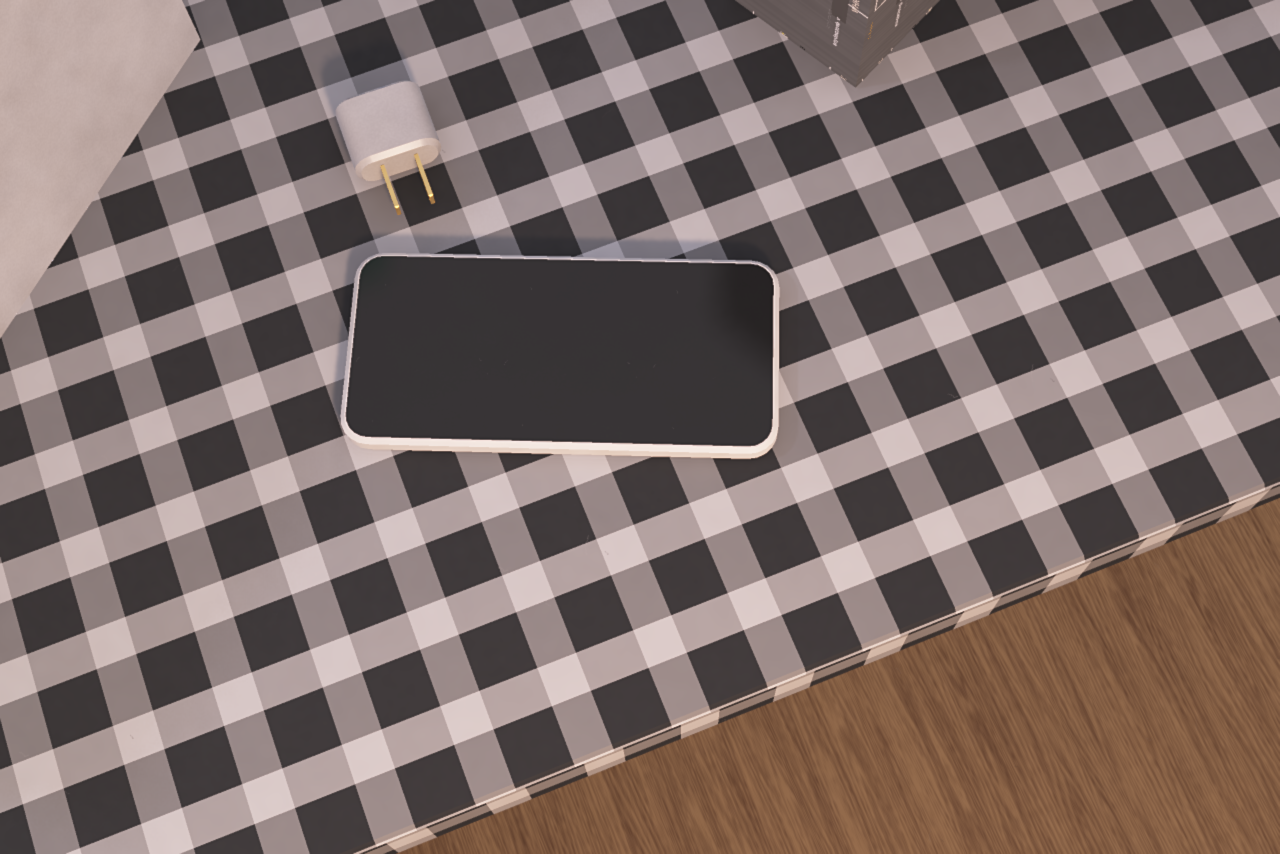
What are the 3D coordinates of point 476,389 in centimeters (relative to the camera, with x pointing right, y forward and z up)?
(-5.6, 58.5, 1.3)

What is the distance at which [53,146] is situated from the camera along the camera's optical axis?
0.585 m

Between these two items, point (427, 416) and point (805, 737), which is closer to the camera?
point (427, 416)

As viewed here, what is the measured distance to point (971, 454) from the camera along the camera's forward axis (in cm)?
58.1

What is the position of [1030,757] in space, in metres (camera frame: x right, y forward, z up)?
(0.302, 1.323, -0.256)

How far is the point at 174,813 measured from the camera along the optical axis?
54.5cm

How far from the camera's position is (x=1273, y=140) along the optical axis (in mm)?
621

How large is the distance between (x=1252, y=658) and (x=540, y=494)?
937 mm

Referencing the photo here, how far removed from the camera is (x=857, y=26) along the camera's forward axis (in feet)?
1.964

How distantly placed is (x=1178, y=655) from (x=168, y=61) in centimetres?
98.5

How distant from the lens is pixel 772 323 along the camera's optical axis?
59.1 centimetres

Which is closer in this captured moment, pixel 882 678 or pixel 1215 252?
pixel 1215 252

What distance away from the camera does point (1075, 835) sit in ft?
4.269

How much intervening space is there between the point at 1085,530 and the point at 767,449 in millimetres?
109

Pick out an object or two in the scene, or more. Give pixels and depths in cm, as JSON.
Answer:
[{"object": "plug", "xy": [389, 133], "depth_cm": 61.1}]

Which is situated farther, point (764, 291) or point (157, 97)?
point (157, 97)

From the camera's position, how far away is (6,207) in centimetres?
57.5

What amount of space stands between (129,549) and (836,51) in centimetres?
30.5
